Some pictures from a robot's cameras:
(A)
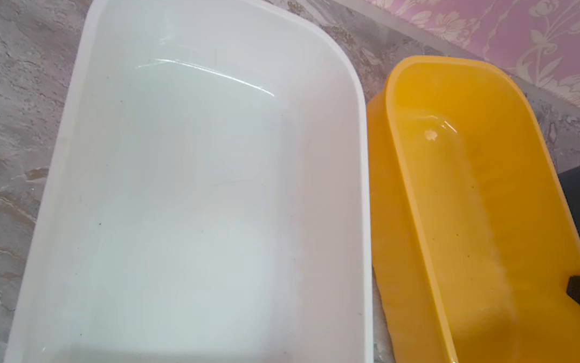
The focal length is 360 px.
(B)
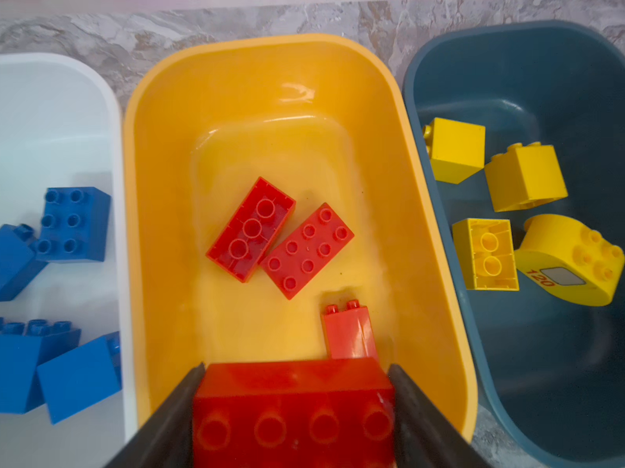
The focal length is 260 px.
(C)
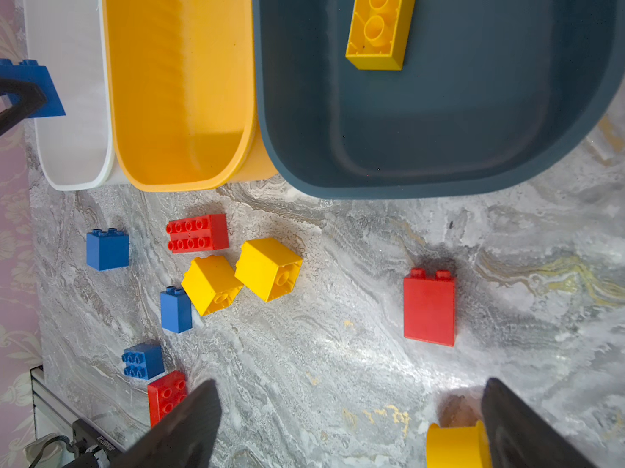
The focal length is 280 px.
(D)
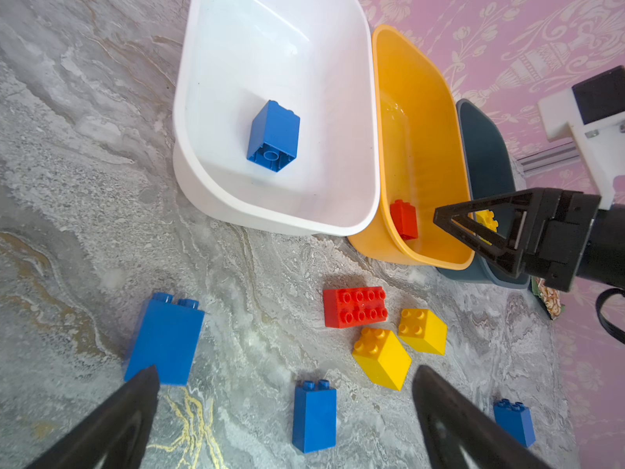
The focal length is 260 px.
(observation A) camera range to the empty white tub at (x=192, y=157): 24 centimeters
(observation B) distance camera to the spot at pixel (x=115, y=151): 14 centimeters
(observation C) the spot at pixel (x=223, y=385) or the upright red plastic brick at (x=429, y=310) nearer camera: The upright red plastic brick at (x=429, y=310)
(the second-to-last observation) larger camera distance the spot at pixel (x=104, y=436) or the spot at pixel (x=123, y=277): The spot at pixel (x=104, y=436)
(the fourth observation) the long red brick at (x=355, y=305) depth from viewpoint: 25 centimeters
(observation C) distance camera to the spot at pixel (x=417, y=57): 17 centimeters
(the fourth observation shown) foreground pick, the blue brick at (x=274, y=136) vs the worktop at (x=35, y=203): The worktop
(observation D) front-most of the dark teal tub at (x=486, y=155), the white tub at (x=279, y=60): The white tub
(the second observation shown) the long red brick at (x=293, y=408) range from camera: 8 centimeters
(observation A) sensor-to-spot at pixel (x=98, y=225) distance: 20 centimeters
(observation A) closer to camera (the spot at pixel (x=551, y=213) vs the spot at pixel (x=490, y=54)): The spot at pixel (x=551, y=213)
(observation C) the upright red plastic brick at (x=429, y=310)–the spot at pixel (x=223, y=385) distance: 24 centimeters
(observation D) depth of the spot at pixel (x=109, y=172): 16 centimeters
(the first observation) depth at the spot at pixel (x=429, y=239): 32 centimeters
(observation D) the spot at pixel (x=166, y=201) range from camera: 18 centimeters
